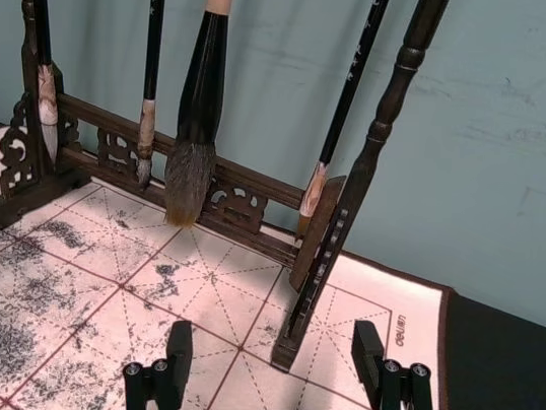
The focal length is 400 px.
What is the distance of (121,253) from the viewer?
0.321 metres

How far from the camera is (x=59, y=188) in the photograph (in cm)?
35.3

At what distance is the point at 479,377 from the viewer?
30.7 cm

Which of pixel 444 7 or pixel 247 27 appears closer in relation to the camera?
pixel 444 7

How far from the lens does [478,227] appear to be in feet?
1.184

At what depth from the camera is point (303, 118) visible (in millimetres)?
355

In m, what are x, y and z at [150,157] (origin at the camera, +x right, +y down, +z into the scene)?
(-0.087, -0.033, 0.280)

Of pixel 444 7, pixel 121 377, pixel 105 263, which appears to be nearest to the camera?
pixel 444 7

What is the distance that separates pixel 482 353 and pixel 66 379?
308mm

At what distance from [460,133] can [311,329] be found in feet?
0.647

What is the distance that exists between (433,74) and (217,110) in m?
0.182

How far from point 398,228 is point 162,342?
23.3 centimetres

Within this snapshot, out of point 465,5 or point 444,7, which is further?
point 465,5

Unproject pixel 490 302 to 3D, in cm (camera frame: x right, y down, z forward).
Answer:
(20.8, 9.4, 38.9)

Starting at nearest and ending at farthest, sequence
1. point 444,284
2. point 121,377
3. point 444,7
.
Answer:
point 444,7, point 121,377, point 444,284

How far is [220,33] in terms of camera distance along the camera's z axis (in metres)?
0.212

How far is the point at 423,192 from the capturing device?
1.174ft

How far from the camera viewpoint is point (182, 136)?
0.787 ft

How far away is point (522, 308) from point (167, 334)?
0.326 meters

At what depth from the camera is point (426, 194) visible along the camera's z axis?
1.176 ft

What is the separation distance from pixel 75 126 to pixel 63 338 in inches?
7.07

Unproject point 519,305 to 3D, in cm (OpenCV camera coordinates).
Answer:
(23.1, 9.5, 38.3)

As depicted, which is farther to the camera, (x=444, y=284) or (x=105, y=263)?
(x=444, y=284)
